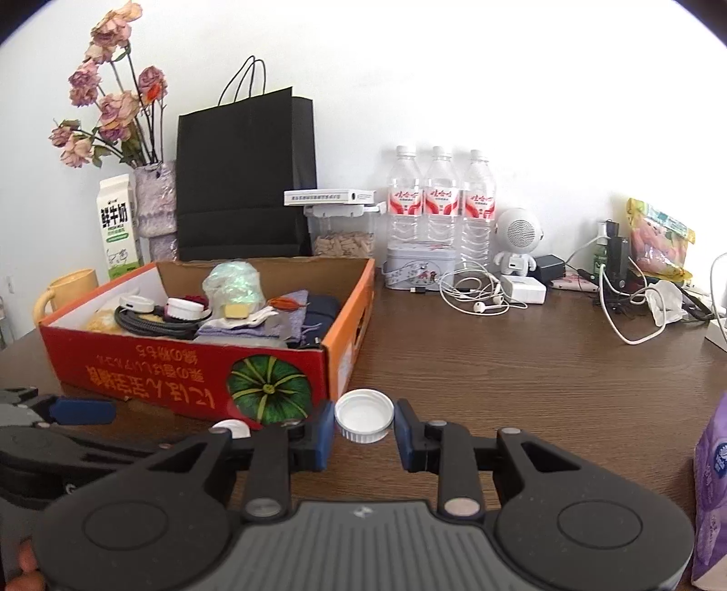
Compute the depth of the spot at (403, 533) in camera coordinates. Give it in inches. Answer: 1.9 inches
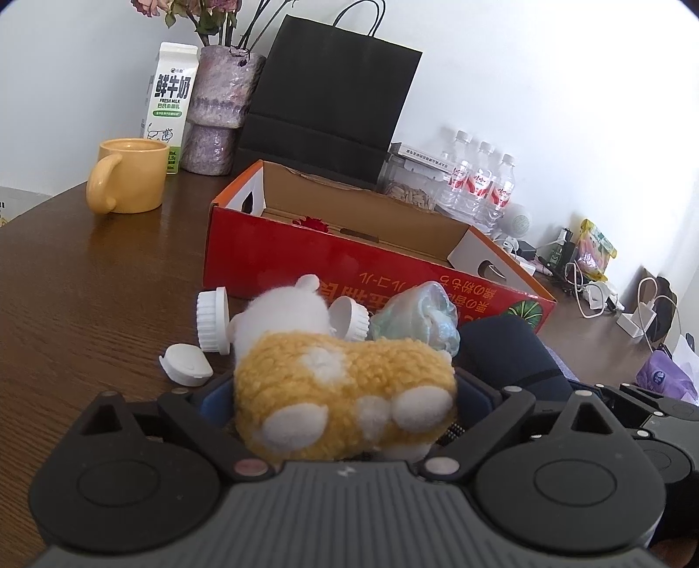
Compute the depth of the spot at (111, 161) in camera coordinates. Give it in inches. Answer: 10.0 inches
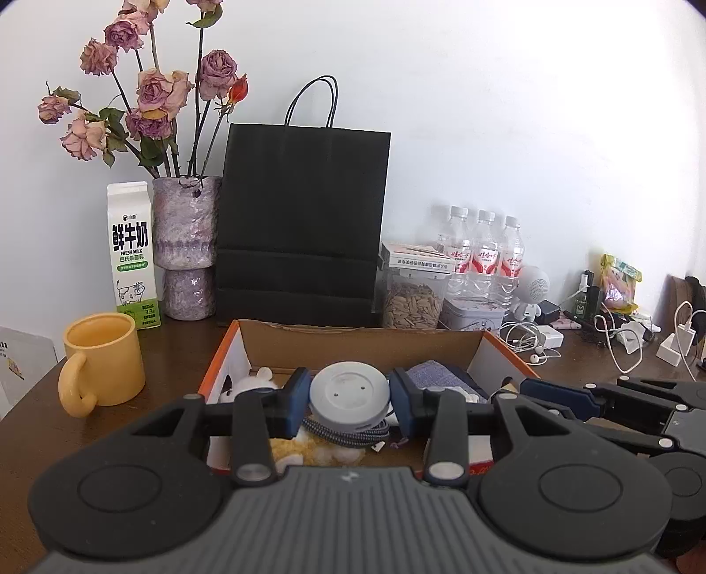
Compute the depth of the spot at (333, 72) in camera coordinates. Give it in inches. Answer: 20.1 inches
